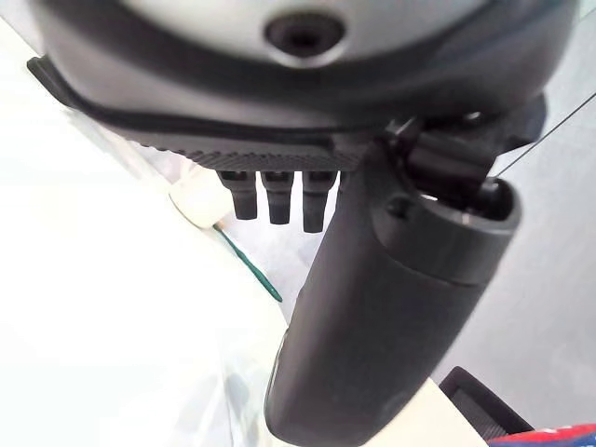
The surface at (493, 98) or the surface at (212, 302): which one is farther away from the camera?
surface at (212, 302)
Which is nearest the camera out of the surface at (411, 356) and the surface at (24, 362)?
surface at (411, 356)
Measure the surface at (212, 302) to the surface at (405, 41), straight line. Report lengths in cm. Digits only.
27.5
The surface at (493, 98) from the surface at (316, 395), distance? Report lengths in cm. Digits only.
8.2
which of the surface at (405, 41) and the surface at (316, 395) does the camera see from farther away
surface at (316, 395)
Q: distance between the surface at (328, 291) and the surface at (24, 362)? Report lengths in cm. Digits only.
14.4
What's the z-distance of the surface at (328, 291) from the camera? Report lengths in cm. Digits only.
7.1
